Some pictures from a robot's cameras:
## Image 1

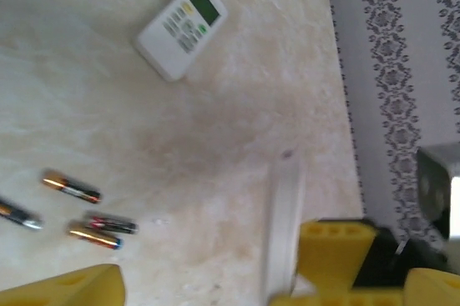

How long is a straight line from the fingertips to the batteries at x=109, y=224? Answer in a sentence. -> The distance separating the batteries at x=109, y=224 from the fingertips is 220 mm.
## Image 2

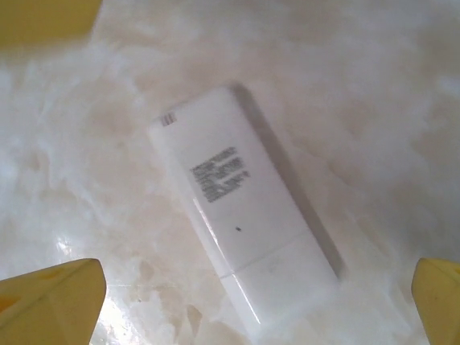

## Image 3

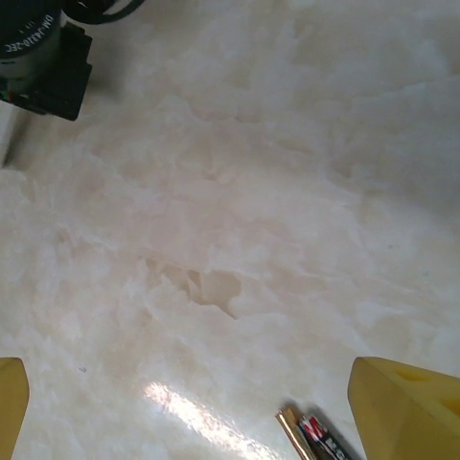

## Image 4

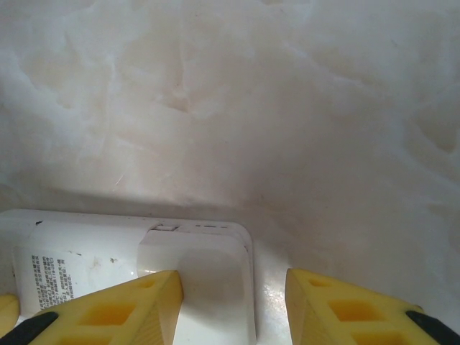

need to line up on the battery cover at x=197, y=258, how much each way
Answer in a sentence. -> To line the gripper up with the battery cover at x=197, y=258, it should move 12 mm left and 5 mm up.
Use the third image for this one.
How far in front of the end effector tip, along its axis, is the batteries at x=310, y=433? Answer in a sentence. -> The axial distance from the jaws to the batteries at x=310, y=433 is 68 mm.
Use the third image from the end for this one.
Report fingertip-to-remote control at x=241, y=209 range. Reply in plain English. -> Distance from the fingertips to the remote control at x=241, y=209: 71 mm.
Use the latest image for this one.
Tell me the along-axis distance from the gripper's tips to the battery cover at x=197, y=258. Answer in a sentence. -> The gripper's remaining advance to be level with the battery cover at x=197, y=258 is 6 mm.
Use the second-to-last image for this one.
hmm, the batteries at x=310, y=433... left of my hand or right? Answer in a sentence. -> The lateral correction needed for the batteries at x=310, y=433 is to the right.
